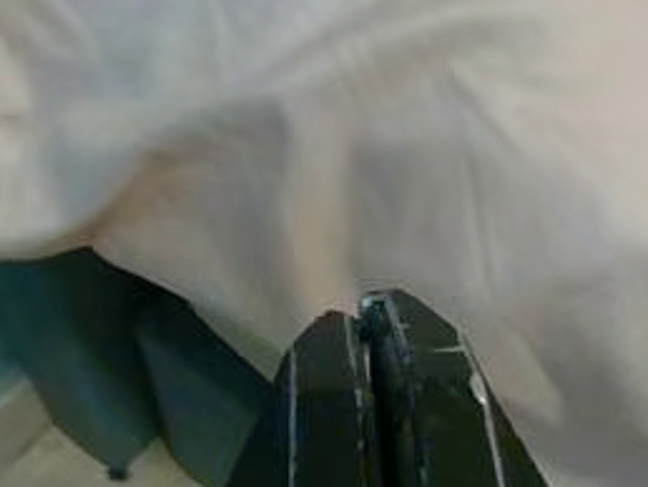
the point at (x=644, y=465) vs the point at (x=164, y=81) nearer camera = The point at (x=644, y=465).
the point at (x=89, y=433) compared to the point at (x=367, y=272), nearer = The point at (x=367, y=272).
more remote of the point at (x=54, y=237) and the point at (x=420, y=254) = The point at (x=54, y=237).
distance camera to the point at (x=352, y=151) = 12 inches.
straight-line distance the point at (x=644, y=465) to the point at (x=54, y=237) = 9 inches.
